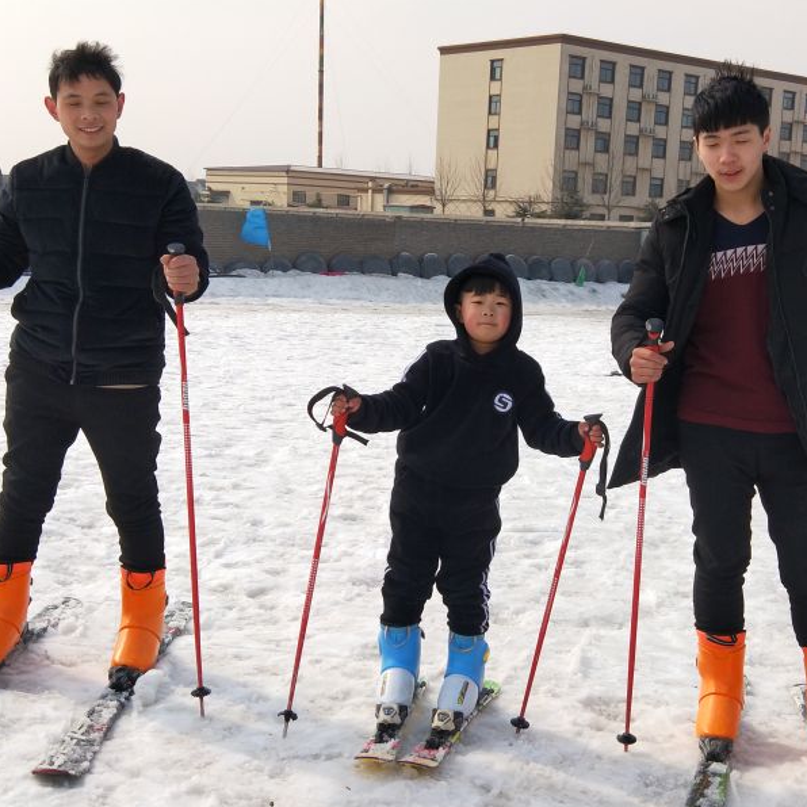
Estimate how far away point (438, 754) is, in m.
3.00
